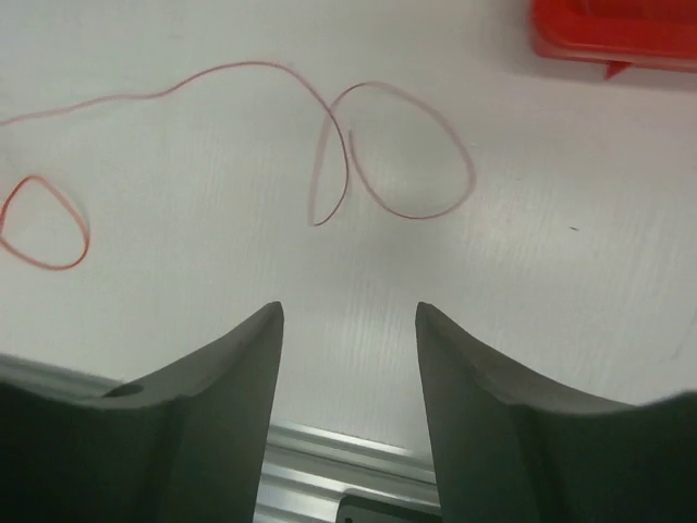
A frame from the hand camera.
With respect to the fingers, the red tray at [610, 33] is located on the right.
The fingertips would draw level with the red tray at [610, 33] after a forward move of 116 millimetres.
